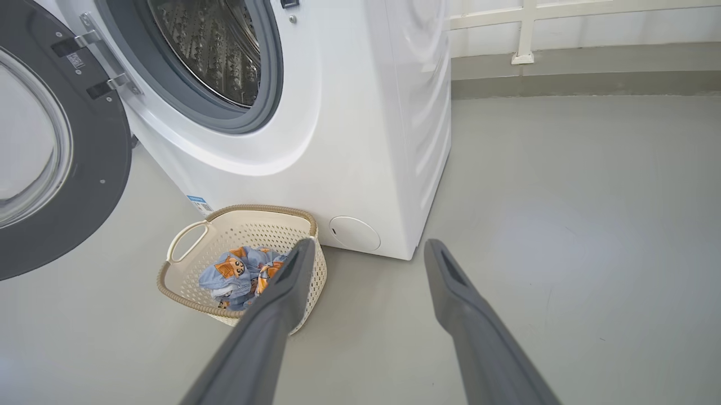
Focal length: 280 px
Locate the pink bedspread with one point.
not in this picture
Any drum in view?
yes
